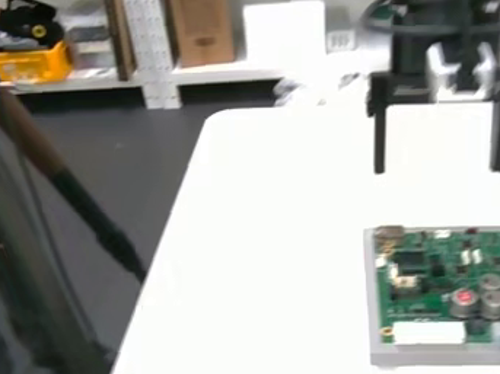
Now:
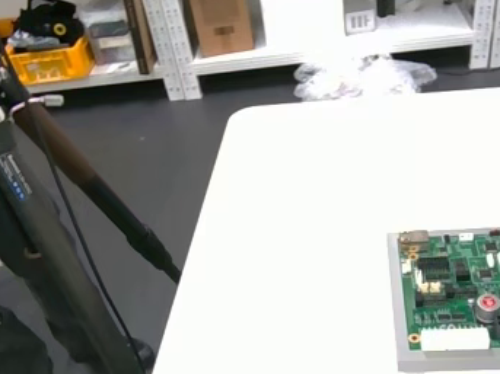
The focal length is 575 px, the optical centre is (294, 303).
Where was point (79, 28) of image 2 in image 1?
[58, 31]
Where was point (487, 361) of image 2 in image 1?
[462, 356]
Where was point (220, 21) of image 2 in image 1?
[202, 31]
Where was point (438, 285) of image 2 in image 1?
[413, 280]
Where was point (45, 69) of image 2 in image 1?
[22, 70]
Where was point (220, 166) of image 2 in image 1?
[195, 166]
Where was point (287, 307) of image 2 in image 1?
[258, 306]
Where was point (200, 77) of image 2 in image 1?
[179, 87]
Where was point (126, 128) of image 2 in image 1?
[101, 133]
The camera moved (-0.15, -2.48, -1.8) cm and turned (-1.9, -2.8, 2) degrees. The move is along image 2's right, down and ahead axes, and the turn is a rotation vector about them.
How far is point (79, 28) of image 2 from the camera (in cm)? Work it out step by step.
Match in image 1: (58, 31)
Lens distortion: small
Corrected for the turn = (58, 31) rotated by (1.9, 2.8, -2) degrees = (77, 21)
Disparity in y = 21 - 28 = -7 px, too small to triangulate
Estimated depth ≈ 256.0 cm
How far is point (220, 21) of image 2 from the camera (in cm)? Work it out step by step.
Match in image 1: (202, 31)
Lens distortion: small
Corrected for the turn = (202, 31) rotated by (1.9, 2.8, -2) degrees = (220, 12)
Disparity in y = 12 - 21 = -9 px, too small to triangulate
Estimated depth ≈ 249.6 cm
